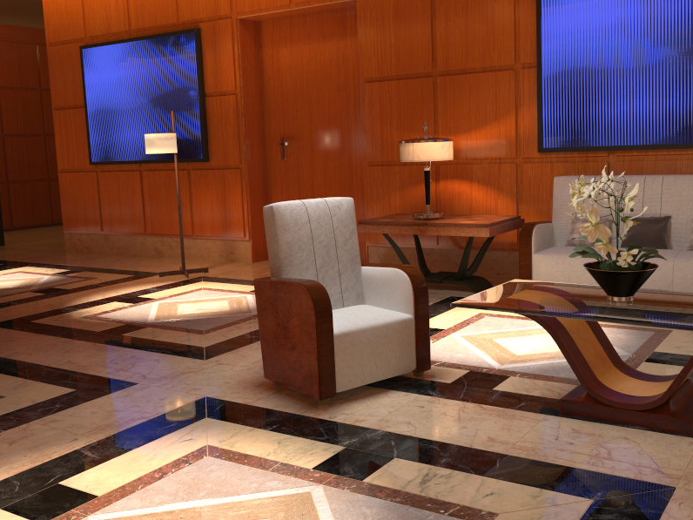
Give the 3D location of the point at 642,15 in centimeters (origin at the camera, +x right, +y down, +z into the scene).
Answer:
(229, -189, 585)

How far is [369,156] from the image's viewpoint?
24.6 ft

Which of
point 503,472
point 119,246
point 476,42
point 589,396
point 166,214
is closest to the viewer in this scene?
point 503,472

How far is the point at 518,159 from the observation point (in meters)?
6.66

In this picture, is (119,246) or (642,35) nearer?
(642,35)

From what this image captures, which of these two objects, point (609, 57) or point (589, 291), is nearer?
point (589, 291)

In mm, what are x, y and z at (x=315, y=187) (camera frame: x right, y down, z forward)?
(-334, -785, 8387)

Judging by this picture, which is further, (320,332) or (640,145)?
(640,145)

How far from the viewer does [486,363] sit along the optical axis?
434cm

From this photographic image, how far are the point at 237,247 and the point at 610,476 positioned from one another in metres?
6.36

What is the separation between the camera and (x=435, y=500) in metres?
2.72

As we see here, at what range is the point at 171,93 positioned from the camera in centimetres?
881

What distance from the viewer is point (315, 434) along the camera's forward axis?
3403 millimetres

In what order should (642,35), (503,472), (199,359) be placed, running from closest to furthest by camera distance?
(503,472)
(199,359)
(642,35)

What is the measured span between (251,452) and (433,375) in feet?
4.20

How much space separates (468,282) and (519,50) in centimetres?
203

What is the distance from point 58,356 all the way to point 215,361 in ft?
3.52

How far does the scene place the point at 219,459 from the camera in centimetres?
318

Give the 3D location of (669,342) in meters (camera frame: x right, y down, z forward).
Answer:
(1.95, 0.50, 4.58)

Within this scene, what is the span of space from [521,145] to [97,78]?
5.48 m

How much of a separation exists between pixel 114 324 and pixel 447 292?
2650 millimetres

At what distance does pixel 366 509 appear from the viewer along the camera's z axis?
2.68 metres

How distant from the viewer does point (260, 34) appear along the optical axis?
27.9ft
